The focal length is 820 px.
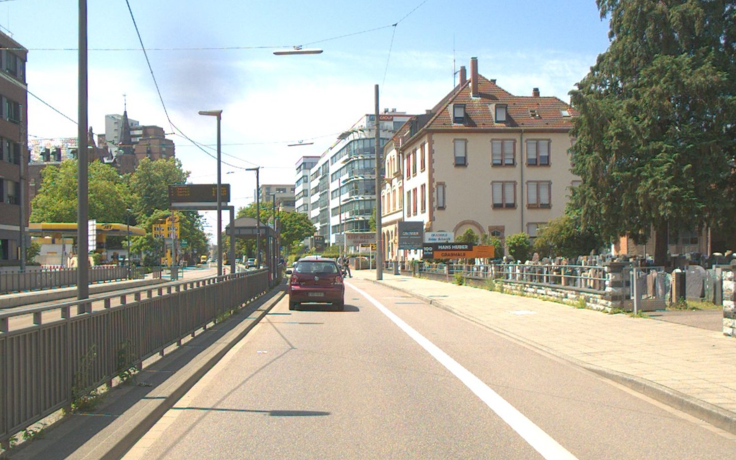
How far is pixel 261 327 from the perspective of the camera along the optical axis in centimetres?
1719

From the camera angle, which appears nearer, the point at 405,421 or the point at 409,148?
the point at 405,421

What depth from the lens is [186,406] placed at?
7.87 meters

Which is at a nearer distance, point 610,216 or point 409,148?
point 610,216

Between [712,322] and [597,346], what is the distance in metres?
3.87

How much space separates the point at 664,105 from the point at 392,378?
20.6 metres

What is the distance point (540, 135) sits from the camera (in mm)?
68859

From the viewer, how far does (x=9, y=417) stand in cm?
581

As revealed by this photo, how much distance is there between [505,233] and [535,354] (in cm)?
5621

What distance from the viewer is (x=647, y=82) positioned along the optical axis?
2707 cm

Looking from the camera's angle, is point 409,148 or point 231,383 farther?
point 409,148

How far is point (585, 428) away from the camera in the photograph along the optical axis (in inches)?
283

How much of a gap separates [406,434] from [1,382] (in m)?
3.17

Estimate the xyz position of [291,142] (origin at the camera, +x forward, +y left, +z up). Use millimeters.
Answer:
(53807, 5064, 5483)

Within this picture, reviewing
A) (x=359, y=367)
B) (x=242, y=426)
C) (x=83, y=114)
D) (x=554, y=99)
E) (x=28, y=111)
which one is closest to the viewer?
(x=242, y=426)

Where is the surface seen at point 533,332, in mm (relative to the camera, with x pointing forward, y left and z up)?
(16058, -3248, -1915)

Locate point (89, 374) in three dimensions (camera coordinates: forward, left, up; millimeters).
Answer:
(7807, 2694, -1331)

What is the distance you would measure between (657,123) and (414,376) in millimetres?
20652

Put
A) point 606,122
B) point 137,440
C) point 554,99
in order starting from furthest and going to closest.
point 554,99, point 606,122, point 137,440

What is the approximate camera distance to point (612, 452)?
20.8 feet

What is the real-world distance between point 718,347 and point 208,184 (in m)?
13.9

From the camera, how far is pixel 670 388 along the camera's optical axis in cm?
882

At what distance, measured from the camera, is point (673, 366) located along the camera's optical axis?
1058cm
